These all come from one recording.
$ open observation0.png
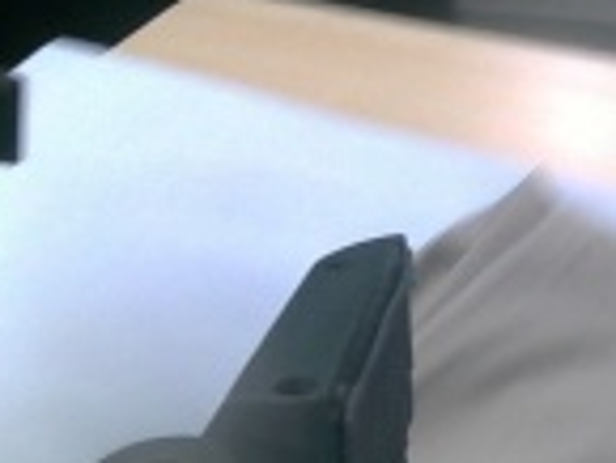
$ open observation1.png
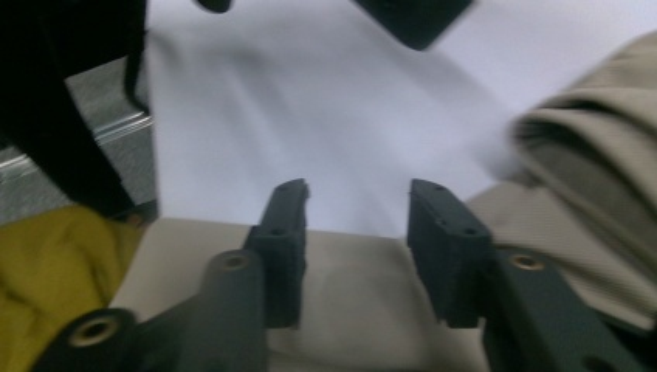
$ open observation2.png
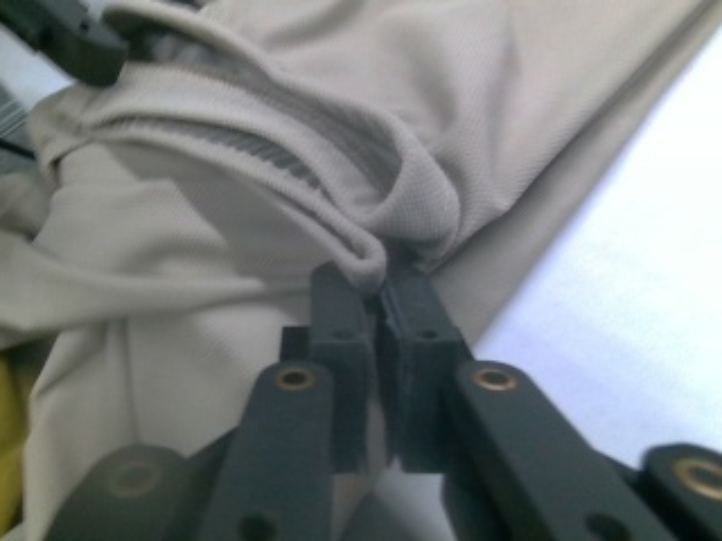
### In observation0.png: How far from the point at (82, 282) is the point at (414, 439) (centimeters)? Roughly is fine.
About 17cm

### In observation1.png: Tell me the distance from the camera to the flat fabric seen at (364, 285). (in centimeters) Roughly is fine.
About 11cm

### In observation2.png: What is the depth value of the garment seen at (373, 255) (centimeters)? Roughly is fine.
About 10cm

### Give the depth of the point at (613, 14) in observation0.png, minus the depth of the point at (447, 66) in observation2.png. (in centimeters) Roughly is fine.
149cm

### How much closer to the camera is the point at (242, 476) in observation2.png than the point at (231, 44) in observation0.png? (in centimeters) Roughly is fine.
49cm

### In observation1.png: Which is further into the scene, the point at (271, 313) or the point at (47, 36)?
The point at (47, 36)

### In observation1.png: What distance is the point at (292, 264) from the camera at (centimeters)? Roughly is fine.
About 7cm

